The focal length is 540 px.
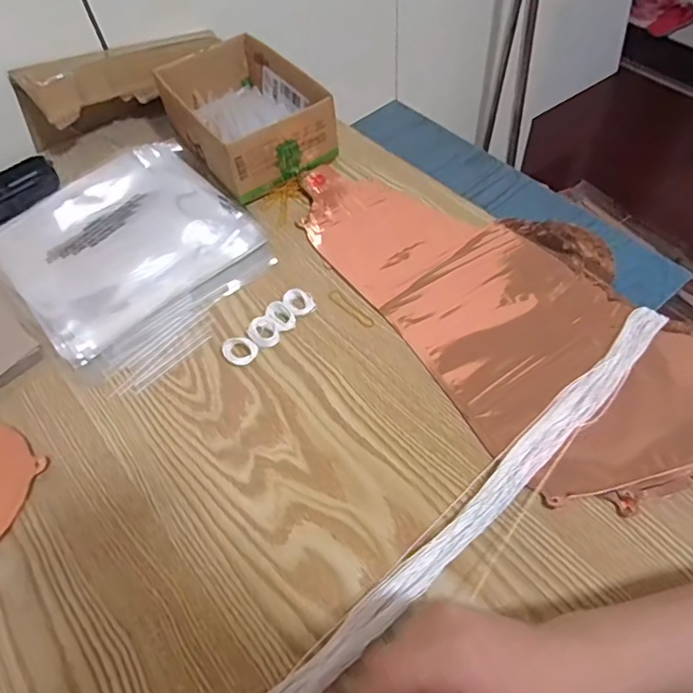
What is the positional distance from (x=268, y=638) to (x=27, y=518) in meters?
0.201

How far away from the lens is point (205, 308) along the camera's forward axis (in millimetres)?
494

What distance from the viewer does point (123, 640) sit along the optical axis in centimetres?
34.7

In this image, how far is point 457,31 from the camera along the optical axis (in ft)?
3.595

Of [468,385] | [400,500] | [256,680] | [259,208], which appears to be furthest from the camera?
[259,208]

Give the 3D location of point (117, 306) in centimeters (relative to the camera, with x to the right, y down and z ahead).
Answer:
(-20.7, -3.6, 49.1)

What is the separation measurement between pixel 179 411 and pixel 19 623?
172 mm

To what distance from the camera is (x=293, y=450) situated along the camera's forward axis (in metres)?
0.410

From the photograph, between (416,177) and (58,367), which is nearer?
(58,367)

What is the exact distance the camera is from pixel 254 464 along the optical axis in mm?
405

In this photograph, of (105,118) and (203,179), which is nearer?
(203,179)

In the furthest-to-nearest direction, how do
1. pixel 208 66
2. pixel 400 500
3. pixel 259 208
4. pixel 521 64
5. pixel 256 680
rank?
1. pixel 521 64
2. pixel 208 66
3. pixel 259 208
4. pixel 400 500
5. pixel 256 680

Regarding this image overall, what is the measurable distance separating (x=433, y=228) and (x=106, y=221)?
33.1 cm

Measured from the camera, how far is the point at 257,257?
1.706 ft

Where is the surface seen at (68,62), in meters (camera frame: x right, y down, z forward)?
(-0.314, -0.321, 0.613)

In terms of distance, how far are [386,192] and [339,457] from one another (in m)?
0.289

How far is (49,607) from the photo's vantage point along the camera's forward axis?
1.179 feet

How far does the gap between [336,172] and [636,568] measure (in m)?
0.451

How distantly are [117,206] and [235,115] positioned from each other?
0.549 ft

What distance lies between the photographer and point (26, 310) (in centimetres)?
49.2

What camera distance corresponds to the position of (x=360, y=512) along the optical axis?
0.380m

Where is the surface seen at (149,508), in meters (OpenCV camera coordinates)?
(-0.143, 0.118, 0.393)

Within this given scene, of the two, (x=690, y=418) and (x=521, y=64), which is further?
(x=521, y=64)
